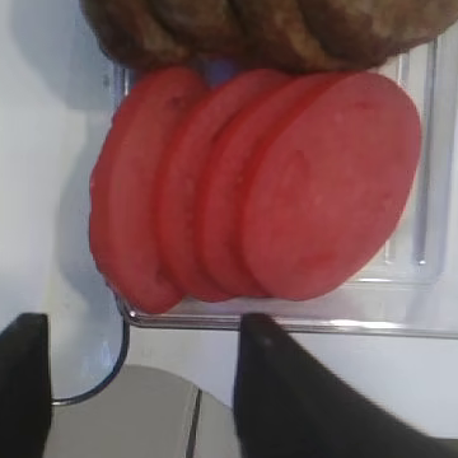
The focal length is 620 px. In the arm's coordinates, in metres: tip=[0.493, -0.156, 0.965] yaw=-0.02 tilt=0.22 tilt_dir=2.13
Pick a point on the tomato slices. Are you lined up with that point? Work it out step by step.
Tomato slices: at (267, 188)
Where the gripper would land: (172, 261)
Error right in the picture ≈ 0.030 m
Error up in the picture ≈ 0.025 m
Picture right, in the arm's axes = (cos(yaw), sin(yaw)) = (cos(-0.02), sin(-0.02)) = (1.000, -0.020)
Picture up, in the arm's axes = (-sin(yaw), cos(yaw)) = (0.020, 1.000)
Move = error right · picture right + error up · picture up = 0.030 · (1.000, -0.020) + 0.025 · (0.020, 1.000) = (0.030, 0.024) m
Target = tip + move = (0.493, -0.156) + (0.030, 0.024) = (0.523, -0.132) m
Distance to move = √(0.030² + 0.024²) = 0.038 m
Lined up (within 0.02 m)? 0.038 ≥ 0.02, so no
